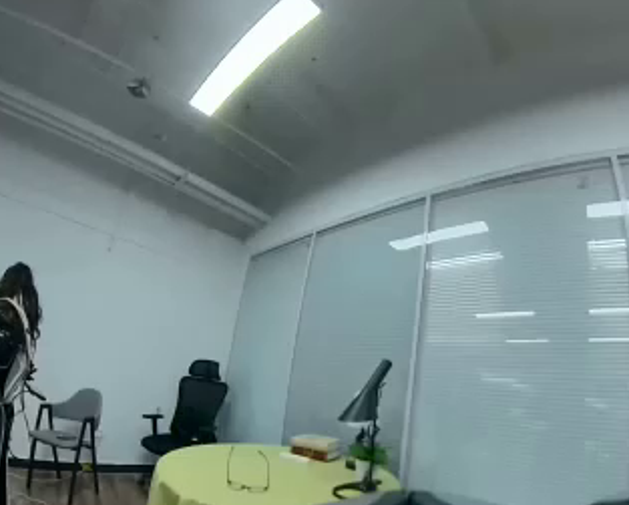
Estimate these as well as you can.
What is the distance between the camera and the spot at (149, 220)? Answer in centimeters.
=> 317.8 centimeters
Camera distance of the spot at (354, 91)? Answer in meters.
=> 2.871 meters
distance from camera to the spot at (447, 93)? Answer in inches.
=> 90.6 inches
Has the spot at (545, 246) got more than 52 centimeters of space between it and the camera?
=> yep
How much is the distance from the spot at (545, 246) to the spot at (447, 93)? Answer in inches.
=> 65.3 inches
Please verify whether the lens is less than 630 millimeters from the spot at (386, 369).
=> nope
